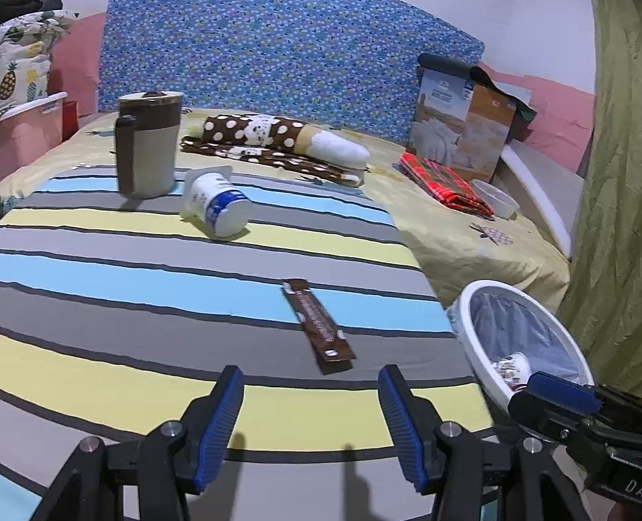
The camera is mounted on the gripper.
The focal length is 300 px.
The camera sees the spot at (496,216) at a depth of 1.04m.
The 3D distance between the spot at (479,95) and the spot at (496,216) comes to 0.52m.
In the depth comparison of the spot at (494,419) and the spot at (428,441), the closer one is the spot at (428,441).
The photo places the spot at (110,401) at a depth of 0.13m.
By my estimate, the spot at (157,312) is 0.20m from the camera.
Between the spot at (428,441) and the spot at (470,100), the distance is 1.29m.
Seen from the camera, the spot at (479,95) lies at a depth of 0.95m.
